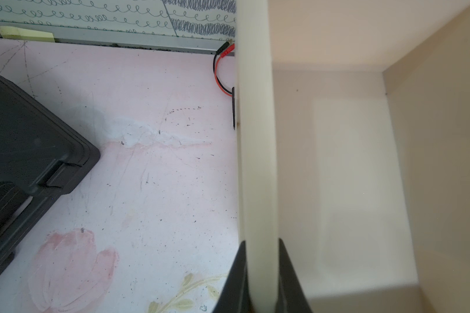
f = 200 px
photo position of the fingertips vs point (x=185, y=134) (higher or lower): lower
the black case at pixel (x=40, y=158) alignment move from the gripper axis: left 26.6 centimeters, down 3.6 centimeters
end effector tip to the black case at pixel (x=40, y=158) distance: 30.3 centimeters
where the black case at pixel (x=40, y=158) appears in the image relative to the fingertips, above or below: above
